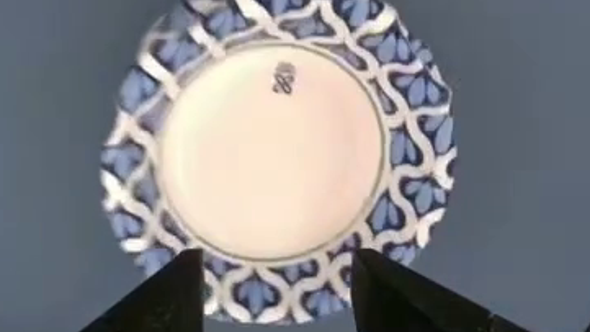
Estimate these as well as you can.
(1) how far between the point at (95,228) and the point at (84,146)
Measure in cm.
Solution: Approximately 5.3cm.
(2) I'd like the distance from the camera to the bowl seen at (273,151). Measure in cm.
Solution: Approximately 29.1cm.
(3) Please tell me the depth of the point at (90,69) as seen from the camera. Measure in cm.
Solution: Approximately 29.3cm.
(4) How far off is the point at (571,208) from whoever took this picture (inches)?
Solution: Approximately 15.4in.
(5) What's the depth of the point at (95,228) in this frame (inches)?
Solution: Approximately 12.6in.
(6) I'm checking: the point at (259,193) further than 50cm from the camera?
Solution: No.
